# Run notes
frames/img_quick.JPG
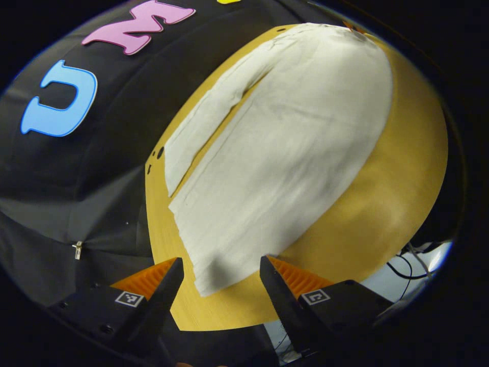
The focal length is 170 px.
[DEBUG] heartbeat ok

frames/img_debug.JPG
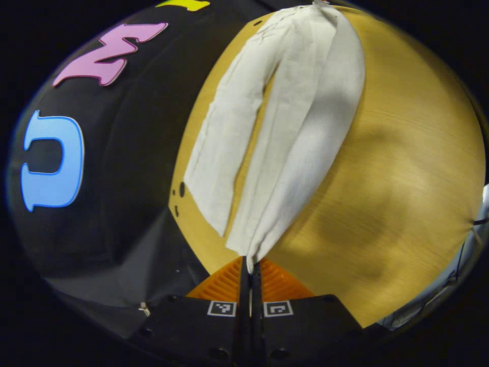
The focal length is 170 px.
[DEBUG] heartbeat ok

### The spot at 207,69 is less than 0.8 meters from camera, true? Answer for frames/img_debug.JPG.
Yes

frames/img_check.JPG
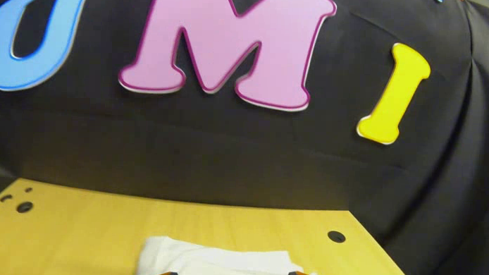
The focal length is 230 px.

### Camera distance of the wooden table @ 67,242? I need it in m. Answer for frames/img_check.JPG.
Along the camera's viewing axis, the wooden table @ 67,242 is 0.297 meters out.

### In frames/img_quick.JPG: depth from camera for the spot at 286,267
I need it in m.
Looking through the camera, the spot at 286,267 is about 0.114 meters away.

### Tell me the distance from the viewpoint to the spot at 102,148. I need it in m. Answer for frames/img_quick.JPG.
Along the camera's viewing axis, the spot at 102,148 is 0.450 meters out.

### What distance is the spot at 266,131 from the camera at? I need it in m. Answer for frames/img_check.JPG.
From where the picture was taken, the spot at 266,131 is about 0.448 meters away.

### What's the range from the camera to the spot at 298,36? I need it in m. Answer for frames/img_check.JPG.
The range from the camera to the spot at 298,36 is 0.353 meters.

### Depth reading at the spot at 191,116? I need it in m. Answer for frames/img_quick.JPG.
The spot at 191,116 appears at a camera distance of 0.406 meters.

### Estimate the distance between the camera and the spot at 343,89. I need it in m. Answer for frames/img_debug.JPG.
The camera's distance to the spot at 343,89 comes out to 0.114 meters.

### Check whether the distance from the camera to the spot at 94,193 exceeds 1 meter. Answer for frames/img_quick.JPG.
No

